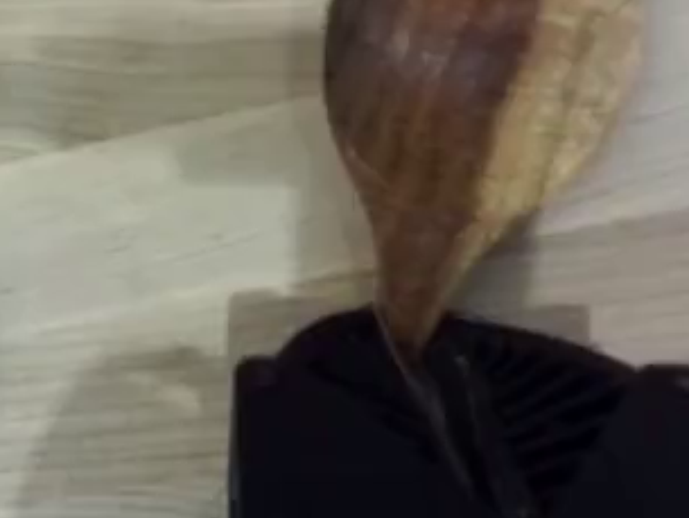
Tell me the distance between the camera and the spot at (674, 66). Roughly is fine.

207 mm

Find the depth of the spot at (547, 206). Roughly is fine.

211 mm

Give me the depth of the wooden spoon near (477, 64). Roughly is fine.

179 mm

Guess how far the spot at (312, 317) is from the lens. Roughly is fine.

211 mm

